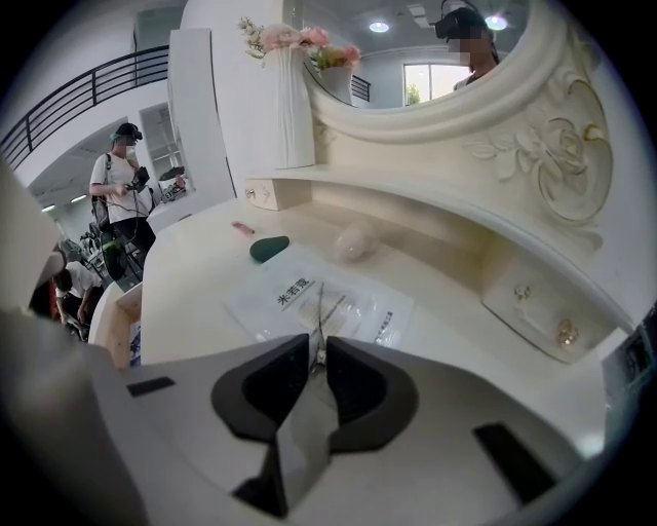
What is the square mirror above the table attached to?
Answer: The mirror has a curved edge rather than a square one, and it is set in a cream carved frame above the table.
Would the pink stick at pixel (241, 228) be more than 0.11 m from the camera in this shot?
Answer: yes
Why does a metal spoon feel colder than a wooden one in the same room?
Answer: Metal conducts heat away from your hand faster than wood does.
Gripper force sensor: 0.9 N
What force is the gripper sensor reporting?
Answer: 0.9 N
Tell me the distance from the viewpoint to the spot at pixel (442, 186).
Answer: The spot at pixel (442, 186) has a depth from the camera of 0.148 m.
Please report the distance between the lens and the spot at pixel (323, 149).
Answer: From the viewpoint of this photo, the spot at pixel (323, 149) is 0.280 m away.
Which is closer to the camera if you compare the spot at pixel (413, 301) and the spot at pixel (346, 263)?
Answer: Comparing the spot at pixel (413, 301) with the spot at pixel (346, 263), the nearer to the camera is the spot at pixel (413, 301).
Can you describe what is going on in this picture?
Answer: A gripper with black jaws is held over a cream dressing table that has a mirror and a white vase of flowers. A clear plastic packet, a dark green item and a few other small things lie on the tabletop. In the background, a person wearing a headset stands in the room and another person is bent down low.
